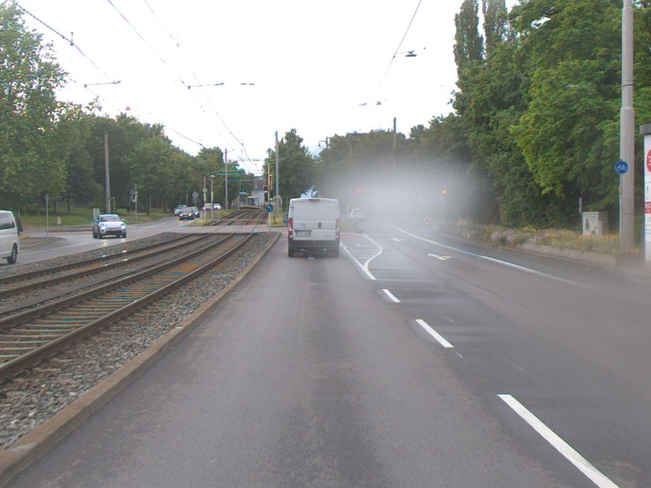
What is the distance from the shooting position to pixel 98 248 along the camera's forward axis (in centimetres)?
4143

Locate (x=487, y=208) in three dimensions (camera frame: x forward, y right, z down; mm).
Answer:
(65656, 12085, -2513)

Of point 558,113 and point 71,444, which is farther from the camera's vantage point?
point 558,113

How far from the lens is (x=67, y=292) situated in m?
20.4

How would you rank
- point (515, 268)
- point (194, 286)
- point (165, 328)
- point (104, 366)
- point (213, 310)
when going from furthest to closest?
point (515, 268), point (194, 286), point (213, 310), point (165, 328), point (104, 366)

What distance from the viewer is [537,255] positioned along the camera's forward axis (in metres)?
35.9

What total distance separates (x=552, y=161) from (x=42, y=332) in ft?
104

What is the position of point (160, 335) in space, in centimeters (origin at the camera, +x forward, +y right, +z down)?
(1207, -225, 119)

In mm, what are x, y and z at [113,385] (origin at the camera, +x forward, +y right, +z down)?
(8303, -1986, 1257)

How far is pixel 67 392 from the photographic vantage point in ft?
27.0

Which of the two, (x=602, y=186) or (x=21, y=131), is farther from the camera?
(x=21, y=131)

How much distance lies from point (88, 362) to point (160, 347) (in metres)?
0.84

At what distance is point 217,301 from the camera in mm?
16200

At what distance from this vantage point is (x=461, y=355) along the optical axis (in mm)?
10677

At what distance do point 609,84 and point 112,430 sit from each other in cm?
3690

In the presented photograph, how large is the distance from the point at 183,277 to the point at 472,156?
44421 millimetres

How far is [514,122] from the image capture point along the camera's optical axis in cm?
5067

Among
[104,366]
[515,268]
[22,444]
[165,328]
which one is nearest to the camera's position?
[22,444]

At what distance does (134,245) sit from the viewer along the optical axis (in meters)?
46.7

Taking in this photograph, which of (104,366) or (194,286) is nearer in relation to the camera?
(104,366)

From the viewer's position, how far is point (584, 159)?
4163 centimetres

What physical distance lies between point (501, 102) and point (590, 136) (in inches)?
852

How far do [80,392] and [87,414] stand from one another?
108cm
